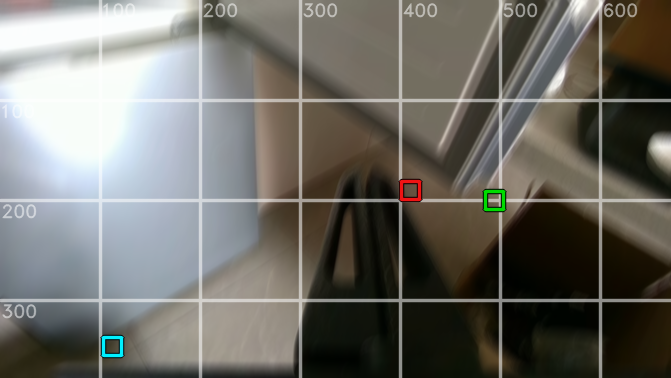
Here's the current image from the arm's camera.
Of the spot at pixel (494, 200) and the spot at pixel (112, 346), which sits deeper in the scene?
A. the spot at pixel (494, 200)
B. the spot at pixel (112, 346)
A
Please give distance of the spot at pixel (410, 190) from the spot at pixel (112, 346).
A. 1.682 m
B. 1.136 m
B
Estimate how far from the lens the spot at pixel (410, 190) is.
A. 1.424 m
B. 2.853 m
A
